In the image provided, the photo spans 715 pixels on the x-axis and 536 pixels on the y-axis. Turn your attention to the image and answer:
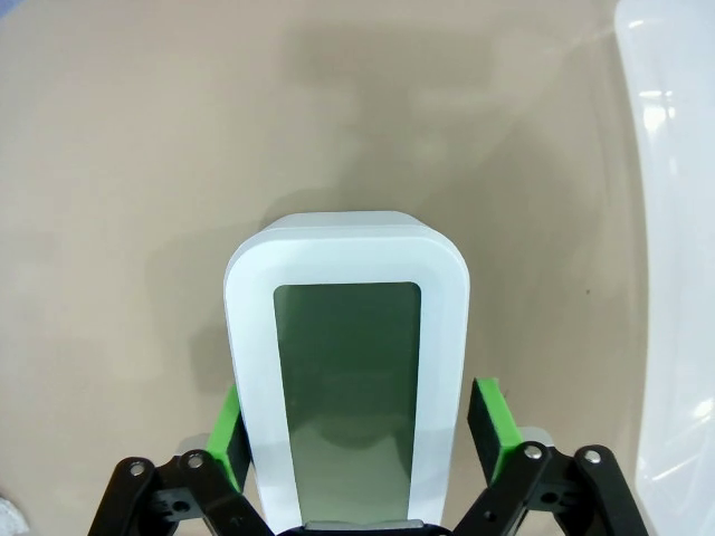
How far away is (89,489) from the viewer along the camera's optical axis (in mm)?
188

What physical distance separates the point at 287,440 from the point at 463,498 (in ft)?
0.421

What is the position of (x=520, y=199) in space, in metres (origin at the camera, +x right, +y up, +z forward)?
(0.064, 0.030, 0.150)

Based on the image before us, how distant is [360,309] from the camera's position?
111 millimetres

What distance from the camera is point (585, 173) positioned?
14.7 cm

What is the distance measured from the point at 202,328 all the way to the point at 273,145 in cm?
7.9

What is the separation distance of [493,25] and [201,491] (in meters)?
0.179

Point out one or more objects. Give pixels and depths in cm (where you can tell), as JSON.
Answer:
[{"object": "unwrapped white clock", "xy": [348, 369], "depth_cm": 11.7}, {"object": "clear plastic tub", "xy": [676, 222]}]

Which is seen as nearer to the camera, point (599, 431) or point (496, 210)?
point (496, 210)

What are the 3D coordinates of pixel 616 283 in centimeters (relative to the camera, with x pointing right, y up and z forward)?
(11.9, -0.3, 16.2)

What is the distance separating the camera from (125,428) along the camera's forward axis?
174 mm

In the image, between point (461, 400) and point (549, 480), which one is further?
point (461, 400)

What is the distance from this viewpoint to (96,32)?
0.120 m

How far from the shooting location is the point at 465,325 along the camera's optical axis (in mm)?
114

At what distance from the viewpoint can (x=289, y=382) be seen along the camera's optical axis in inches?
4.61

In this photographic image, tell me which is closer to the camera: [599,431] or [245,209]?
[245,209]

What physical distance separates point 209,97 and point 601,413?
23.9 centimetres

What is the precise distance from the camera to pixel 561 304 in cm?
16.4
